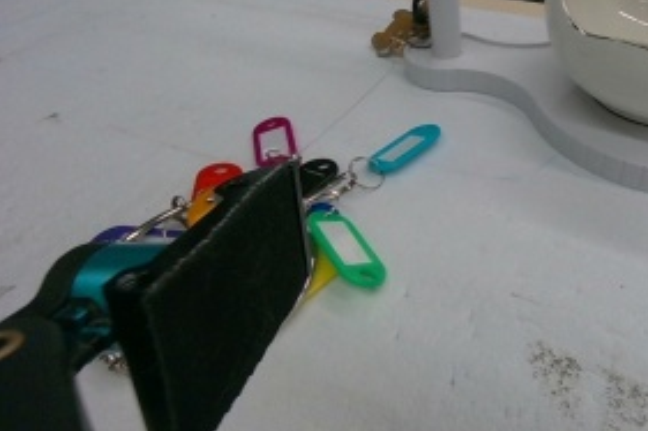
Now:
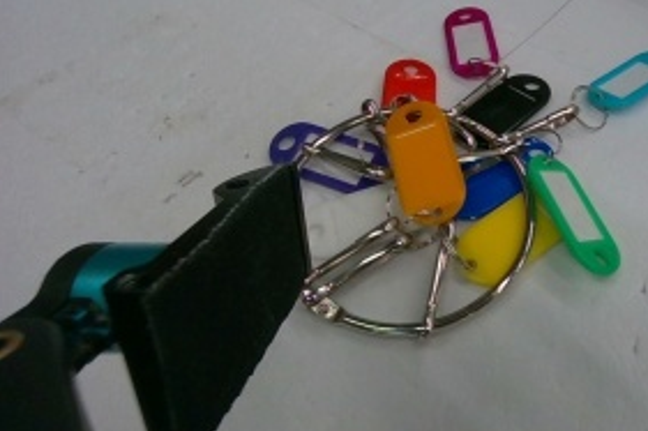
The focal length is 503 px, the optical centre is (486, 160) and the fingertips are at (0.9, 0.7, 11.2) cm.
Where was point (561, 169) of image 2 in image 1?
[339, 219]
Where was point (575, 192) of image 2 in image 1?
[350, 233]
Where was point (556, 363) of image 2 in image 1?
[332, 361]
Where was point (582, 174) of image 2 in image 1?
[359, 221]
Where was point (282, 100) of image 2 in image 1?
[100, 213]
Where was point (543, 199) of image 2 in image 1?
[319, 242]
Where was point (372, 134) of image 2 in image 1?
[178, 221]
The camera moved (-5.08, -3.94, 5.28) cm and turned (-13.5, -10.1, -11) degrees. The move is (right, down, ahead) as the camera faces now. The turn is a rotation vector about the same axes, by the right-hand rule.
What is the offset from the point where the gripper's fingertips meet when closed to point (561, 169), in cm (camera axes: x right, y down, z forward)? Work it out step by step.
Same point in image 1: (339, 219)
Lens distortion: small
With the camera's turn undone = (339, 219) rotated by (13.5, 10.1, 11) degrees = (434, 80)
Disparity in x = 434 - 561 = -127 px
Pixels from centre = 434 - 486 = -52 px
Depth = (focal length * move right - pixels from centre * move ahead) / disparity = (503 * (-5.08) - (-52) * 5.28) / (-127) = (-2555.24 - (-274.56)) / (-127) = -2280.68 / (-127) = 18.0 cm
Right of the camera = (x - centre x) * depth / focal length = (561 - 486) * 18.0 / 503 = 2.7 cm
Down from the camera = (y - centre y) * depth / focal length = (169 - 160) * 18.0 / 503 = 0.3 cm
From the fingertips = (right, down, depth) - fingertips = (2.7, 0.3, 18.0) - (0.9, 0.7, 11.2) = (1.8, -0.4, 6.8) cm
Is that point where the fingertips would close? no
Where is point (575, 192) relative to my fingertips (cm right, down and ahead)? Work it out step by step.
Same point in image 1: (350, 233)
Lens distortion: small
With the camera's turn undone = (350, 233) rotated by (13.5, 10.1, 11) degrees = (442, 96)
Disparity in x = 442 - 575 = -133 px
Pixels from centre = 442 - 486 = -44 px
Depth = (focal length * move right - pixels from centre * move ahead) / disparity = (503 * (-5.08) - (-44) * 5.28) / (-133) = (-2555.24 - (-232.32)) / (-133) = -2322.92 / (-133) = 17.5 cm
Right of the camera = (x - centre x) * depth / focal length = (575 - 486) * 17.5 / 503 = 3.1 cm
Down from the camera = (y - centre y) * depth / focal length = (192 - 160) * 17.5 / 503 = 1.1 cm
From the fingertips = (right, down, depth) - fingertips = (3.1, 1.1, 17.5) - (0.9, 0.7, 11.2) = (2.2, 0.4, 6.3) cm
Is that point where the fingertips would close? no
